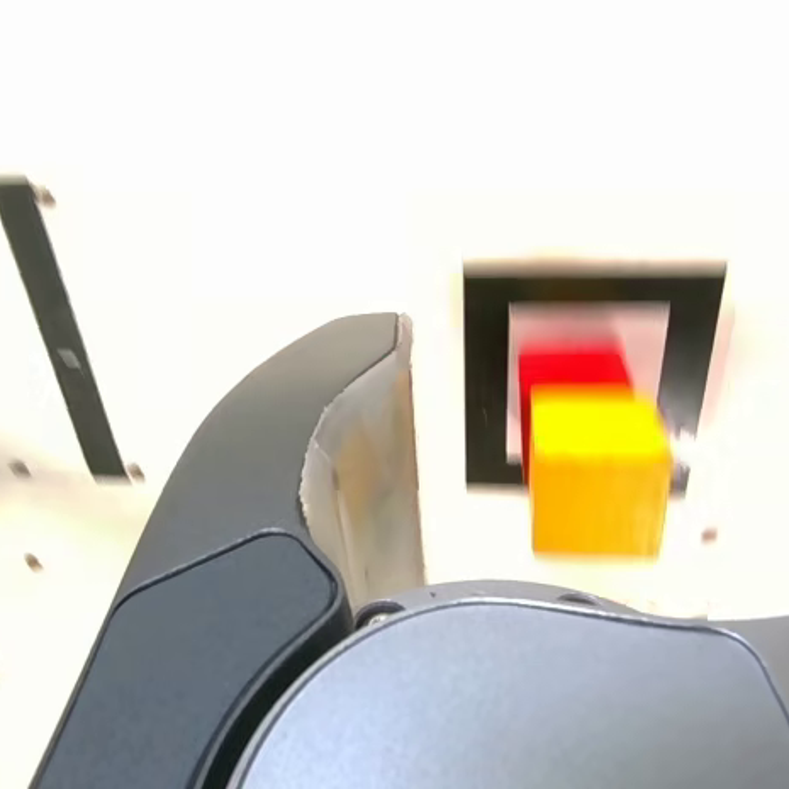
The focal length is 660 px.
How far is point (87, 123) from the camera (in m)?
0.250
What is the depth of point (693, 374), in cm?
26.6
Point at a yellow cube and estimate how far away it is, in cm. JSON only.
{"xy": [599, 442], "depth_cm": 20.1}
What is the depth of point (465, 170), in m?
0.240
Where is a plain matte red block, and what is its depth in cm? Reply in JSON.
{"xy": [591, 363], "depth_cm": 25.6}
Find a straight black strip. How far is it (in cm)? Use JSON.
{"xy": [14, 195], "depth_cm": 26.7}
